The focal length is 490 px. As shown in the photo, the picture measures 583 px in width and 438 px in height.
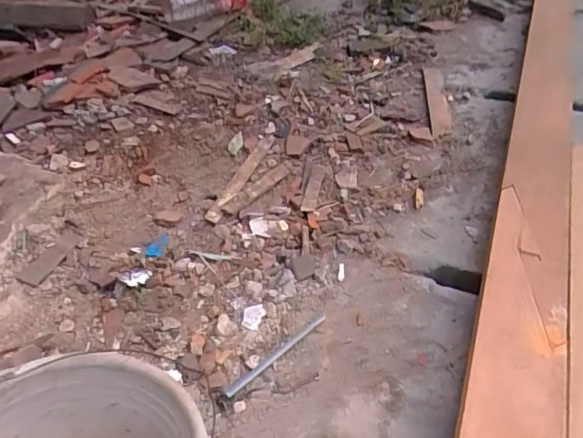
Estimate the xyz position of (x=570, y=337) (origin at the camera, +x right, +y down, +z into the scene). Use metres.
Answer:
(0.351, 0.149, 0.613)

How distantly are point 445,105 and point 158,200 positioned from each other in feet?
2.409

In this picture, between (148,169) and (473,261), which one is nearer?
(473,261)

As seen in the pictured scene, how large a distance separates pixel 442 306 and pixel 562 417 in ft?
0.786

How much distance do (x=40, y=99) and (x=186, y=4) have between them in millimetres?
566

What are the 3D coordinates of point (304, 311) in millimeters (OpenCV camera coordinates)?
(19, 142, 749)

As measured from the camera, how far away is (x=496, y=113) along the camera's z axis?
45.71 inches

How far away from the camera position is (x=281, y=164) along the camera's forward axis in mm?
1007

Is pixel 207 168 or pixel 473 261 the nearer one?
pixel 473 261

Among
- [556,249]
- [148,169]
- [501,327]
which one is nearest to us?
[501,327]

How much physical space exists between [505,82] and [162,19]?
1017 millimetres

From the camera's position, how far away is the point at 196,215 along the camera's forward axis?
876 millimetres

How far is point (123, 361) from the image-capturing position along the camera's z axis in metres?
0.507

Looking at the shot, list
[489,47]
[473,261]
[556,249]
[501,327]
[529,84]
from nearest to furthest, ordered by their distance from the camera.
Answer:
[501,327] < [556,249] < [473,261] < [529,84] < [489,47]

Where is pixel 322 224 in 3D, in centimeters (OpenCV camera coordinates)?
(5.6, 0.9, 87.9)

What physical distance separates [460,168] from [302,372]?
22.35 inches

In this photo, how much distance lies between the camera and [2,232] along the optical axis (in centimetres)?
79.5

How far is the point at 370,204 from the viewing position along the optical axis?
92.4cm

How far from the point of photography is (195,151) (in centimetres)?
102.8

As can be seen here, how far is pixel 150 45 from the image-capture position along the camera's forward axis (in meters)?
1.390

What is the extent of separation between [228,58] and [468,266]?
0.891 metres

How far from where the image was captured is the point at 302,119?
114.1cm

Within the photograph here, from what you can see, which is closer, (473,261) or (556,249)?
(556,249)
